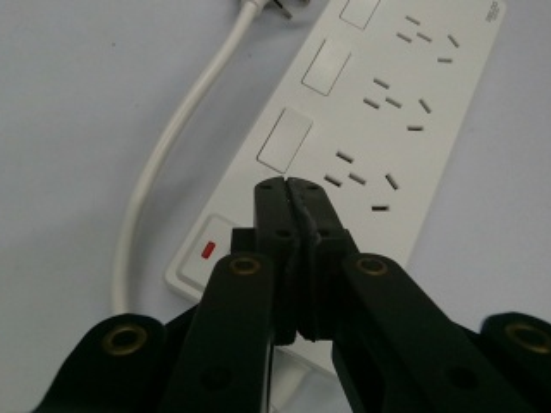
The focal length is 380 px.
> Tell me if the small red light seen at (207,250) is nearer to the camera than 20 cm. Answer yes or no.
Yes.
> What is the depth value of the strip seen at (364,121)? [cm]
17.3 cm.
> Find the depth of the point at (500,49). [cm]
23.1 cm.
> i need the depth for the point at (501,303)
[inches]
7.3 in.
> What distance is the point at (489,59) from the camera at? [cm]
22.7 cm.
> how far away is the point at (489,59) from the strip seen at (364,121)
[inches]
4.5 in.
